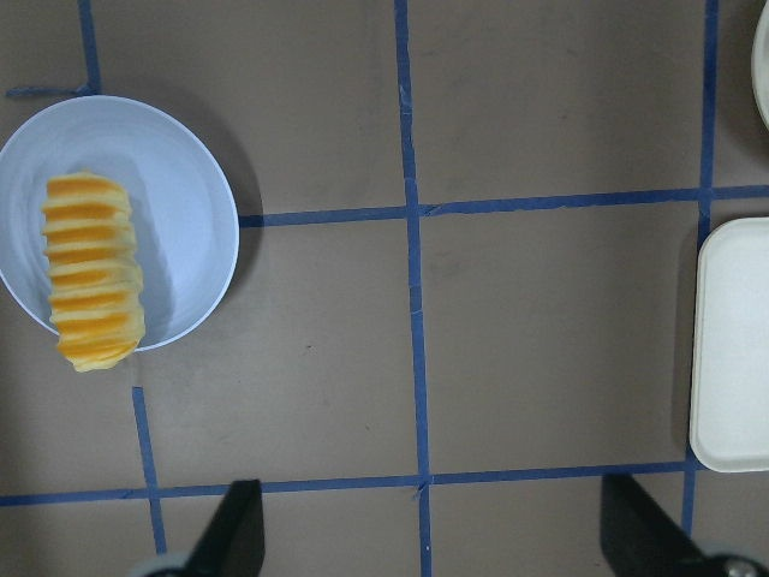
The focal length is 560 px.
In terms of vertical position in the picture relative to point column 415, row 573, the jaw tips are further up.
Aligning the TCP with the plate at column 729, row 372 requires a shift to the right.
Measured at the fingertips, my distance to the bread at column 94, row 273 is 35.3 cm.
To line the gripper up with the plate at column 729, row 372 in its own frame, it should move 28.4 cm right and 4.4 cm down.
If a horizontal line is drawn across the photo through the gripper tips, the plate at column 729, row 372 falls above it.
